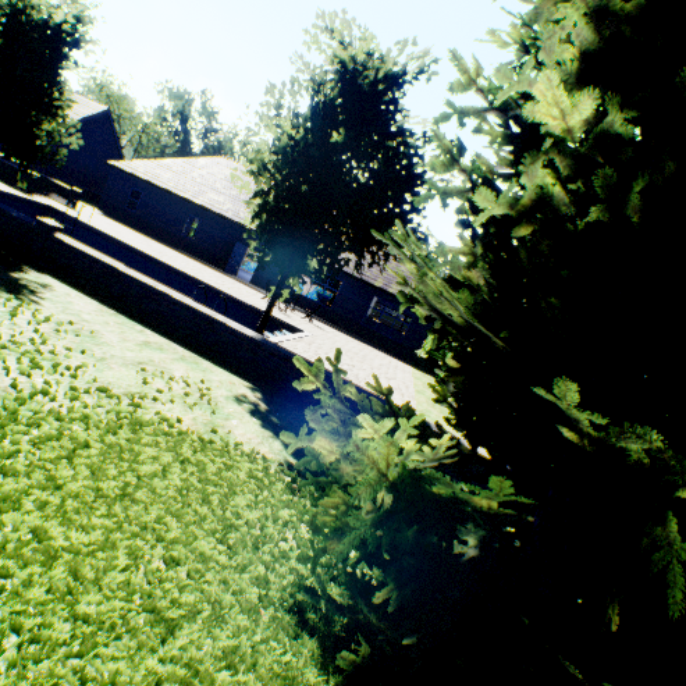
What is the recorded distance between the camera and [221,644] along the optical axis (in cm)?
296

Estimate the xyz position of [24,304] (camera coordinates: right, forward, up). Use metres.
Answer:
(-5.41, 7.07, 0.67)

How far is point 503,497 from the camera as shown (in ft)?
7.85

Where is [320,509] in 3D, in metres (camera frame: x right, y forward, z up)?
(-0.29, 5.33, -1.97)

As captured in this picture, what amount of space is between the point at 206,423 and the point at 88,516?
2.77 m

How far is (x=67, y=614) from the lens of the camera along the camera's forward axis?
105 inches

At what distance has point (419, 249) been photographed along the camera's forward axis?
3.71 m

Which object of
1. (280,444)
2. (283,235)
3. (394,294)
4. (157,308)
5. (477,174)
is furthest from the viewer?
(394,294)

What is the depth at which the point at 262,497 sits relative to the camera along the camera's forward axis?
493 centimetres

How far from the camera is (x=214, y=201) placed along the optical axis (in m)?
30.4

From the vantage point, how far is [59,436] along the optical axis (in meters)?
4.14

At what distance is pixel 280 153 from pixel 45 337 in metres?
5.60

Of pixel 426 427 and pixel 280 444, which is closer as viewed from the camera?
pixel 426 427

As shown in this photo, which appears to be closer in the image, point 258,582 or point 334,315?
point 258,582

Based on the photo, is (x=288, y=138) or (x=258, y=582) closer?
(x=258, y=582)

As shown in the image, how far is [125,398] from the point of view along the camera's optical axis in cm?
567

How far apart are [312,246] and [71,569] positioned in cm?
794

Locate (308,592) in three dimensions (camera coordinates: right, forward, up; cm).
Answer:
(-23, 288, -159)

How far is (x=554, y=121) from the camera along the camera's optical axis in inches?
111

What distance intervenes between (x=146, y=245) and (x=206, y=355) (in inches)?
678

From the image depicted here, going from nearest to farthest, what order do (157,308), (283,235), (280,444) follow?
1. (280,444)
2. (157,308)
3. (283,235)

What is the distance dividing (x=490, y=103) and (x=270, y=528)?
14.4ft

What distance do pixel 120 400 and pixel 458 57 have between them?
519 centimetres
